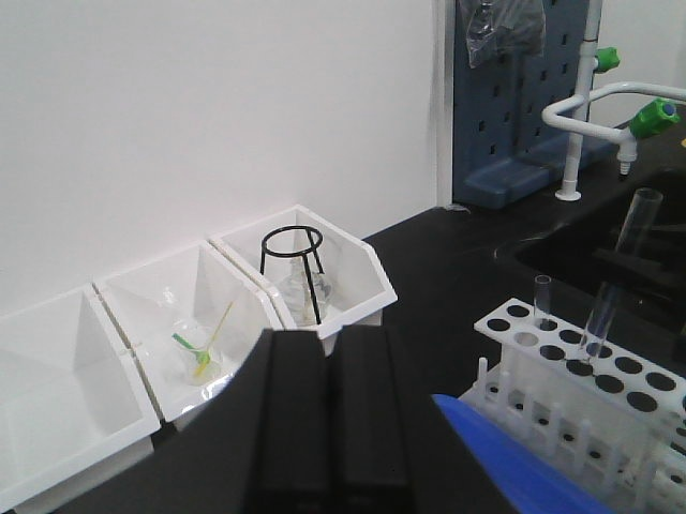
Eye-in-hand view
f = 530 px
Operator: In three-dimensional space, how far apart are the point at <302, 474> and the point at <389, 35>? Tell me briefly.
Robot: Somewhere around 0.830 m.
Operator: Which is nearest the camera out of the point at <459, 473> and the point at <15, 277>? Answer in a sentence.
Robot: The point at <459, 473> is in front.
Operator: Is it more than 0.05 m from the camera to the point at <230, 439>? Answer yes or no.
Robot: yes
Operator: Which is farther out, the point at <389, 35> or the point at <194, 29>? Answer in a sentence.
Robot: That would be the point at <389, 35>.
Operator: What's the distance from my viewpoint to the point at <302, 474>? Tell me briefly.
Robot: About 0.078 m from the camera.
